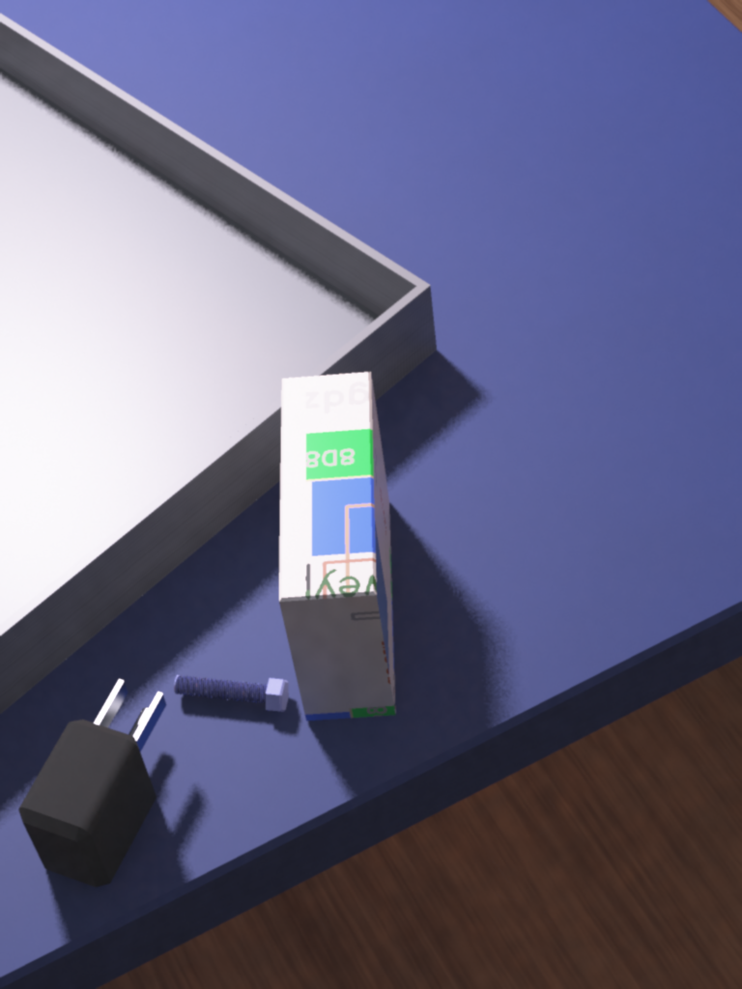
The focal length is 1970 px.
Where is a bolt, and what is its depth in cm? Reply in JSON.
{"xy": [236, 691], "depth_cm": 58.2}
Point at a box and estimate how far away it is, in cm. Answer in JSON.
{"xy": [336, 548], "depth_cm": 54.1}
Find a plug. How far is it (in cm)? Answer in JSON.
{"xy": [92, 794], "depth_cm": 53.4}
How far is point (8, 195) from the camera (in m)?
0.732
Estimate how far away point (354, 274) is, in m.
0.670
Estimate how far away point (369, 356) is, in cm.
63.9
